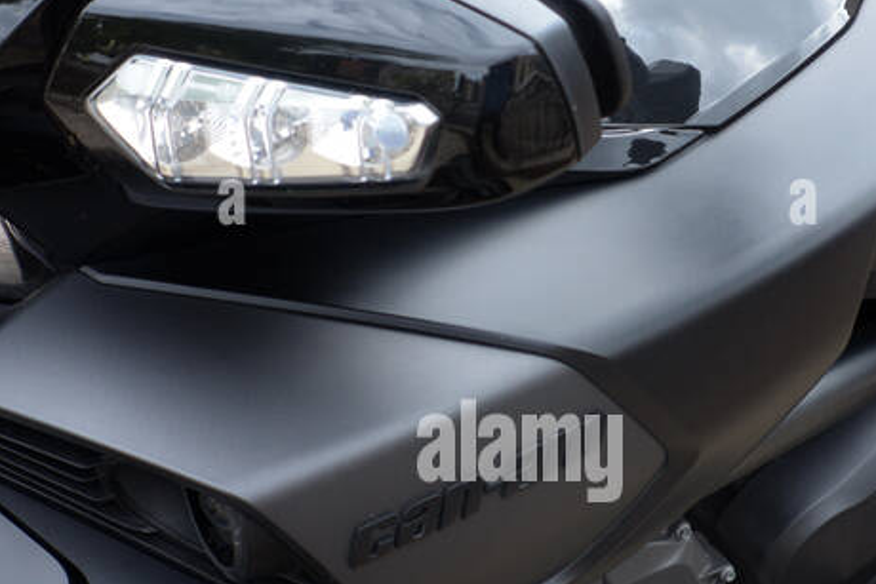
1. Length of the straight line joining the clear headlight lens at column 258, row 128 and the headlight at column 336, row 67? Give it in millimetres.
48 mm
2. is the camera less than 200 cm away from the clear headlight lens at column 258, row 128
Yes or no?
yes
